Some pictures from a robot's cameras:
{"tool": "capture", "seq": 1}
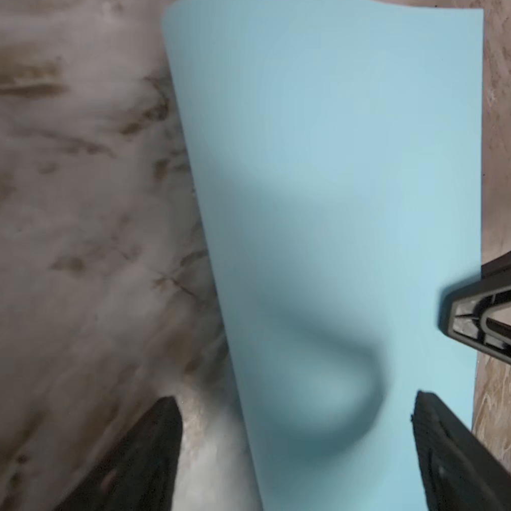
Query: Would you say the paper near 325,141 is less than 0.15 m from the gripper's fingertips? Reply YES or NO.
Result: YES
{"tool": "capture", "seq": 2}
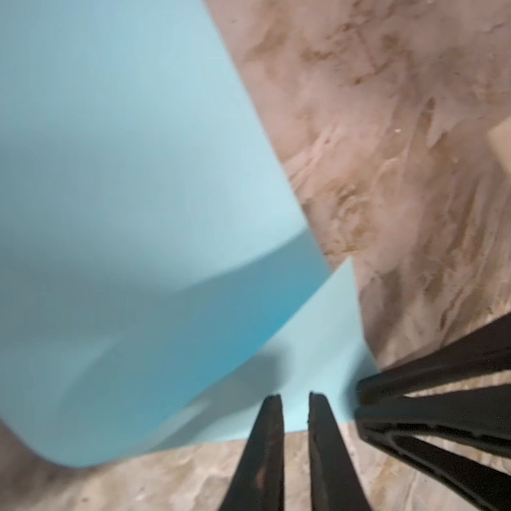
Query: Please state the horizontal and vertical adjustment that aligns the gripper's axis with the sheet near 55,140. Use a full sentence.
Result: Lining up the fingers on the sheet near 55,140 means moving them 0.064 m left and 0.065 m up.
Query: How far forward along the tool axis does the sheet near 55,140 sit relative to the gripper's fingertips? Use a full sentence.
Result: Counting only the direction the gripper points, the sheet near 55,140 is ahead of the jaw tips by 0.030 m.
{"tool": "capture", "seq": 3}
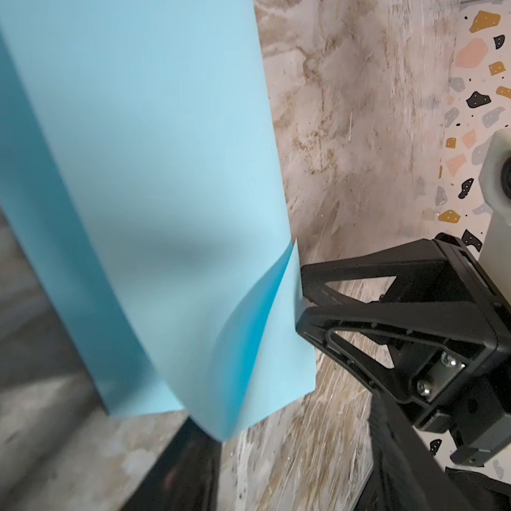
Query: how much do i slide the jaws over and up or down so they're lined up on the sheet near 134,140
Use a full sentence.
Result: To face the sheet near 134,140 head-on, the hand should translate 0.040 m left and 0.066 m up.
